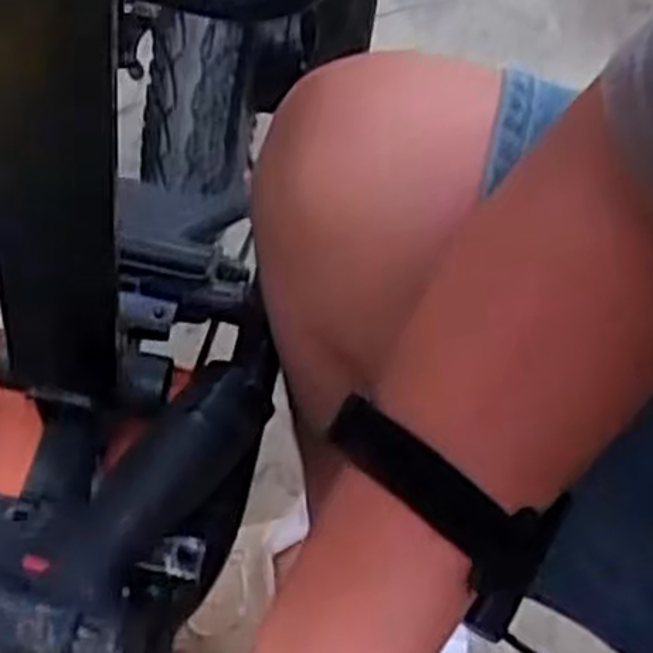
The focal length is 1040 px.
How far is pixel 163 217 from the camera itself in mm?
716

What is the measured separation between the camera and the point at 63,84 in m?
0.488

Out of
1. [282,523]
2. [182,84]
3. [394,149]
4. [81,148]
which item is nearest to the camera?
[394,149]

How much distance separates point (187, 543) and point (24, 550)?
86 millimetres

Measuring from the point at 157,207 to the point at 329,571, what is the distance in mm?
392

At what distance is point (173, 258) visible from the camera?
0.684 m

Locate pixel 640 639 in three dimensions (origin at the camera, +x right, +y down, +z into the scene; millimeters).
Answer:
(154, 152, 524)

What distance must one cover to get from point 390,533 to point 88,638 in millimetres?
199

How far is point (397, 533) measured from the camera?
14.71 inches

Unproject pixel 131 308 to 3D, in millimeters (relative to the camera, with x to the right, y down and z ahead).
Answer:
(-115, -11, 614)

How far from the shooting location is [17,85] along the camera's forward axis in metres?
0.480

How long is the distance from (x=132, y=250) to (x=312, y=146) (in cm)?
25.8

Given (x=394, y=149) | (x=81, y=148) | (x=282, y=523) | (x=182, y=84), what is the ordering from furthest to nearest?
(x=282, y=523) → (x=182, y=84) → (x=81, y=148) → (x=394, y=149)

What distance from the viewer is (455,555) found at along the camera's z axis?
375mm

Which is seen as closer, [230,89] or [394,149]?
[394,149]

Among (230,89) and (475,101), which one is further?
(230,89)

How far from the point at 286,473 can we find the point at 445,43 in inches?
22.47

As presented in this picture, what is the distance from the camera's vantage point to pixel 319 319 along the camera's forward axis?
473mm

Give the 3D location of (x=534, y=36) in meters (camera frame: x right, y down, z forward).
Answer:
(0.250, -0.349, 1.226)

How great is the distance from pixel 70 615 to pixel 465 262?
26.2cm

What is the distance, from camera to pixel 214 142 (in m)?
0.762

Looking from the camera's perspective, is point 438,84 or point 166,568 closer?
point 438,84

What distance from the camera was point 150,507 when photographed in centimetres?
54.6
